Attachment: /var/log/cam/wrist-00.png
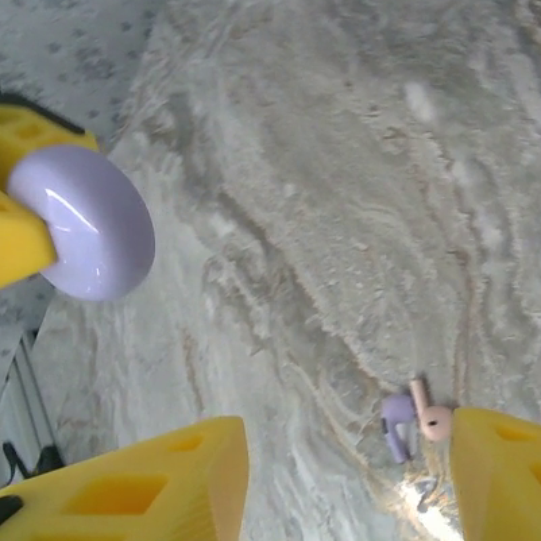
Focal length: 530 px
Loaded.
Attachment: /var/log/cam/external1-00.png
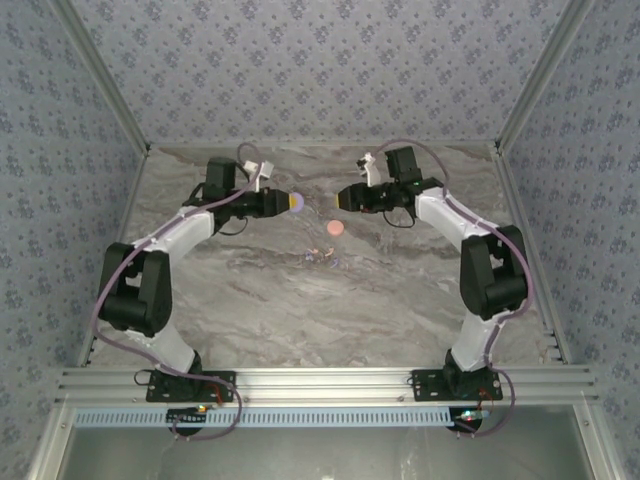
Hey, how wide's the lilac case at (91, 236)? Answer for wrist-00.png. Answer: ~1.1 in
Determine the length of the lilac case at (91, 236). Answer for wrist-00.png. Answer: ~1.8 in
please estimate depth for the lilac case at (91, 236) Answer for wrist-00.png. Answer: ~5.6 in
